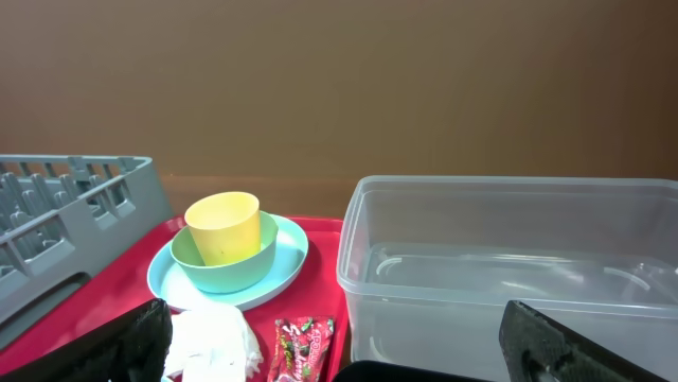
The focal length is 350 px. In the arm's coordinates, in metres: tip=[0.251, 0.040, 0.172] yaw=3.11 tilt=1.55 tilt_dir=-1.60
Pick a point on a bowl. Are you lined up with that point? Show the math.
Bowl: at (238, 264)
Spot straight below the gripper: below the image
Gap right in the image ≈ -0.104 m
Gap up in the image ≈ 0.201 m
Image right, in the arm's axes = (cos(yaw), sin(yaw)) = (cos(3.11), sin(3.11)) = (-1.000, 0.032)
Image up, in the arm's axes = (-sin(yaw), cos(yaw)) = (-0.032, -1.000)
Move = gap right * image right + gap up * image up = -0.104 * (-1.000, 0.032) + 0.201 * (-0.032, -1.000) = (0.098, -0.204) m
New position = tip + move = (0.251, 0.040) + (0.098, -0.204) = (0.349, -0.164) m
Length of the move = sqrt(0.098^2 + (-0.204)^2) = 0.226 m
Lined up (within 0.02 m)? 0.226 >= 0.02, so no
